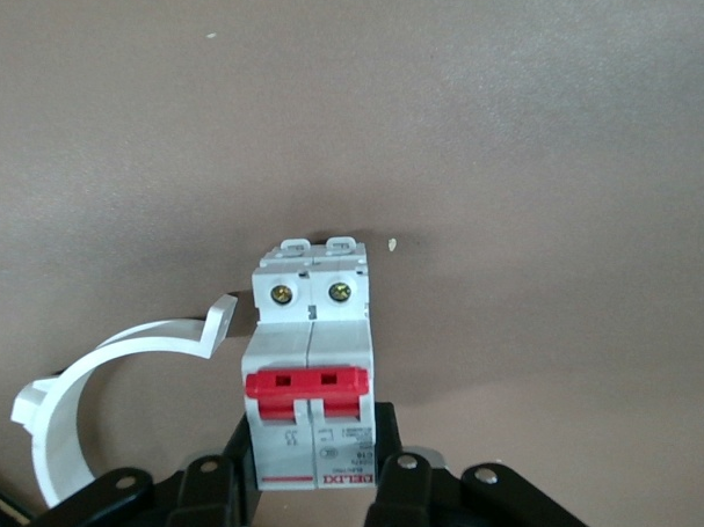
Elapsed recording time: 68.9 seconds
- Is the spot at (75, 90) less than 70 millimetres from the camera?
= no
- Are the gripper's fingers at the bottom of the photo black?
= Yes, they are black
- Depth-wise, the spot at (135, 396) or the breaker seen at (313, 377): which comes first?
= breaker seen at (313, 377)
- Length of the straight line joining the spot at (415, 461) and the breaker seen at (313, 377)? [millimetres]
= 34
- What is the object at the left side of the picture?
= A white curved plastic piece
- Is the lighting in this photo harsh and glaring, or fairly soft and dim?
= Fairly soft and dim
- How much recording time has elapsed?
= The elapsed recording time is 68.9 seconds.
